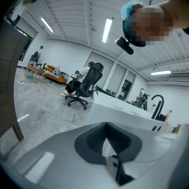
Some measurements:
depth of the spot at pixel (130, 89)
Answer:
3.27 m
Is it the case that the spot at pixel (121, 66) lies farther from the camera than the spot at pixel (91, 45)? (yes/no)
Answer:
Yes
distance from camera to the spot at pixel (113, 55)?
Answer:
2.72 m
